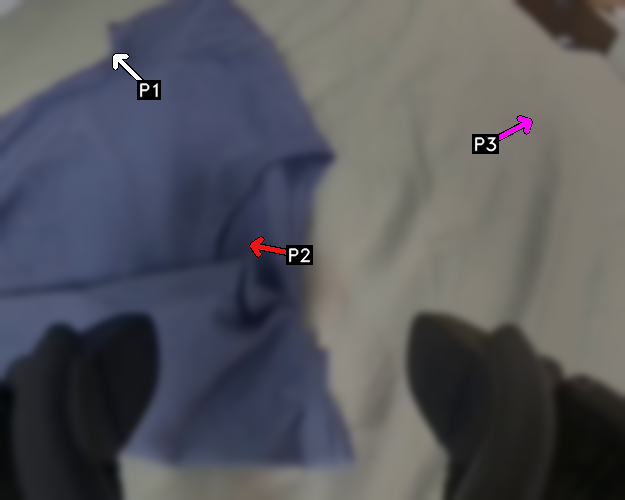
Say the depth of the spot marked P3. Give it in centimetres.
22.7 cm
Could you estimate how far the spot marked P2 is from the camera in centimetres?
19.9 cm
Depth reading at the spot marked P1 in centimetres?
27.1 cm
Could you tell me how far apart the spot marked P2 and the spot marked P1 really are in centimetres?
30.9 cm
